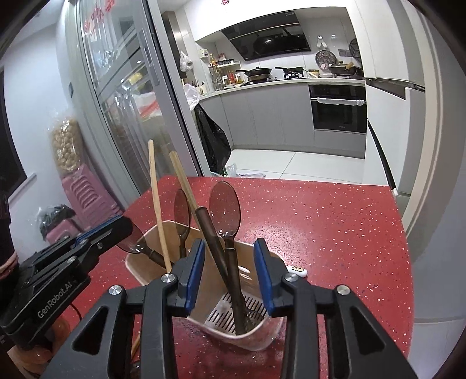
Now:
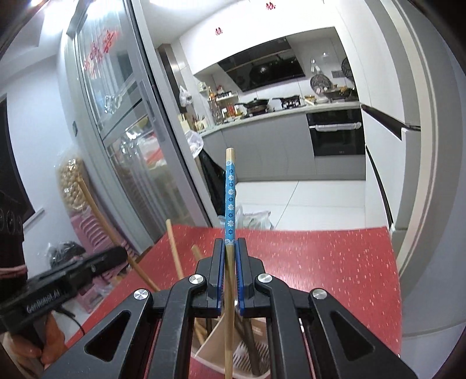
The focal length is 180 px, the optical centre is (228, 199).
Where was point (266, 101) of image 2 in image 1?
[269, 70]
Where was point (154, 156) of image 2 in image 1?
[149, 109]
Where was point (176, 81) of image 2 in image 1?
[177, 47]
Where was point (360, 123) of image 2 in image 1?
[363, 100]
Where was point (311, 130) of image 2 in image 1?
[312, 102]
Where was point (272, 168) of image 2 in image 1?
[269, 136]
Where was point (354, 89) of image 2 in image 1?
[360, 68]
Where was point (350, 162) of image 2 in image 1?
[350, 139]
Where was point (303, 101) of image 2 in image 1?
[307, 73]
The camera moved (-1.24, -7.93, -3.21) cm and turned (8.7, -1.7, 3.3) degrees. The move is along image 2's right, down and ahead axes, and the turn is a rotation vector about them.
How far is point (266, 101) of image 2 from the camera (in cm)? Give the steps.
Match in image 1: (269, 70)
Lens distortion: too large to triangulate
Depth by eye ≈ 181.6 cm
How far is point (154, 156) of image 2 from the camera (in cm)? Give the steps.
Match in image 1: (149, 109)
Lens distortion: too large to triangulate
Depth by eye ≈ 76.8 cm
